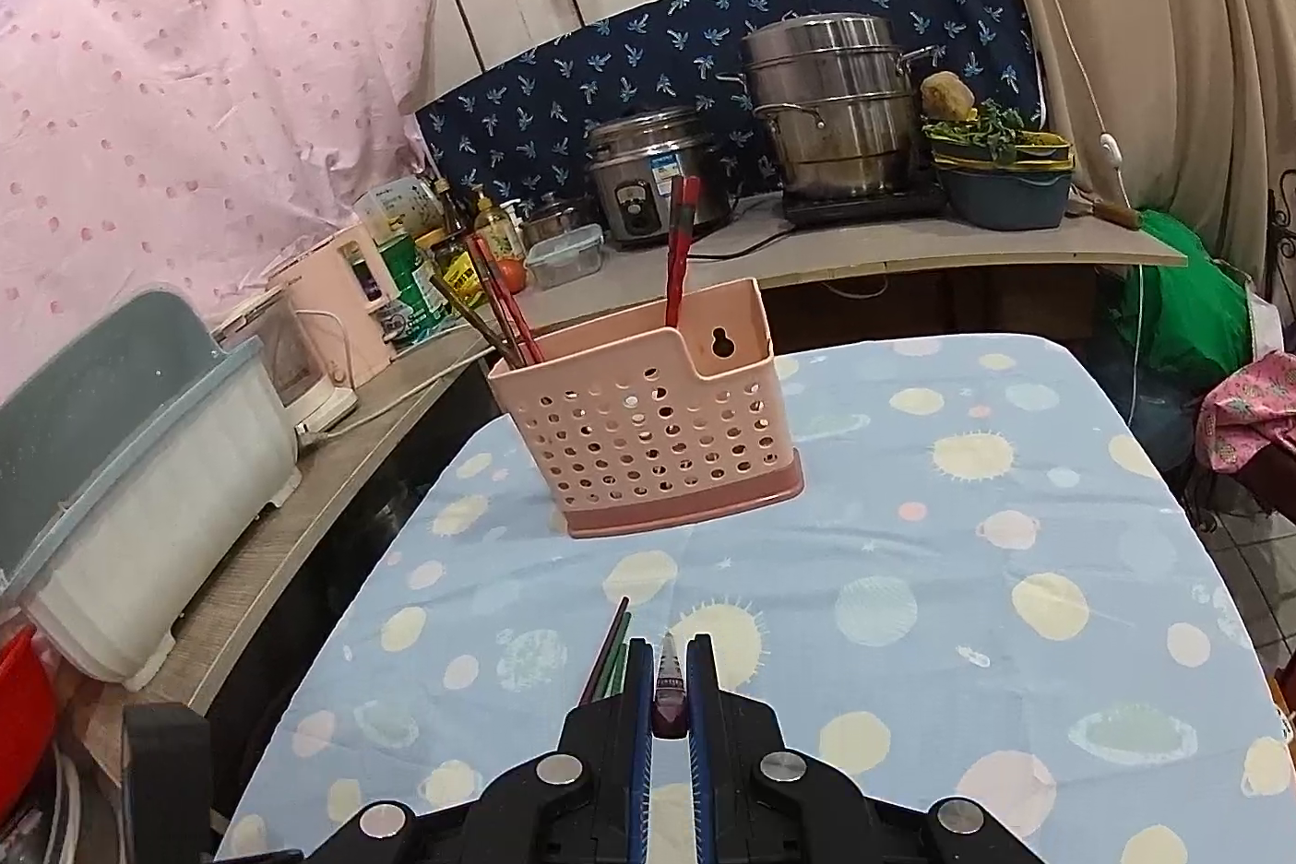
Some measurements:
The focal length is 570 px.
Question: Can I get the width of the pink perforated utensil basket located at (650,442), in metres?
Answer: 0.180 metres

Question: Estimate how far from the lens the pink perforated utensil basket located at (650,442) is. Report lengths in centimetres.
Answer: 38.2 centimetres

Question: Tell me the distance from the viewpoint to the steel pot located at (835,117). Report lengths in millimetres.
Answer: 698 millimetres

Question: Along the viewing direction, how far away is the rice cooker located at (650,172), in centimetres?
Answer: 88.9 centimetres

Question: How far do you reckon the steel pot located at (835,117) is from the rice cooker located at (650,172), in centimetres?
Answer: 34.6 centimetres

